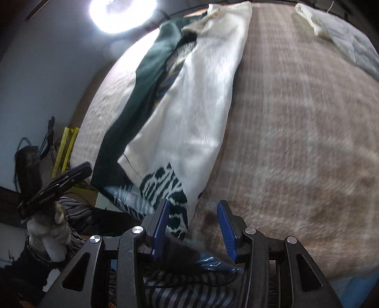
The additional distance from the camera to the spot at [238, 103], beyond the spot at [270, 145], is 2.5 cm.
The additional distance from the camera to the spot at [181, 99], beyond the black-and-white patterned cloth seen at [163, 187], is 2.8 cm.
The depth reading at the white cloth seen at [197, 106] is 16.0 cm.
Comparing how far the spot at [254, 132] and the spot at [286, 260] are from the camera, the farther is the spot at [254, 132].
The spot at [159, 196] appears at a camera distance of 14.8 cm.
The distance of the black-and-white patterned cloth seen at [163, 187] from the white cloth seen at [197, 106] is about 9.7 cm.
